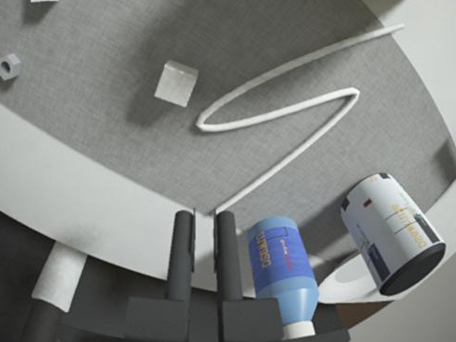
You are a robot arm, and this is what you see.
Counting only the direction the gripper points, the plate at (346, 281) is ahead of the jaw tips by eight centimetres.
Along the gripper's pointing direction, the block at (176, 83) lies ahead of the fingertips by seven centimetres.
Before approaching the plate at (346, 281), the arm must first move twenty-four centimetres to the right and twenty-seven centimetres down.
In the comparison of the bottle at (284, 273) and the can at (390, 234), the gripper's nearest is the bottle.
The planar move that aligns the end effector with the nut at (5, 67) is seventeen centimetres to the left and seven centimetres up.
Looking down the gripper's axis, the fingertips are behind the nut at (5, 67) by eight centimetres.
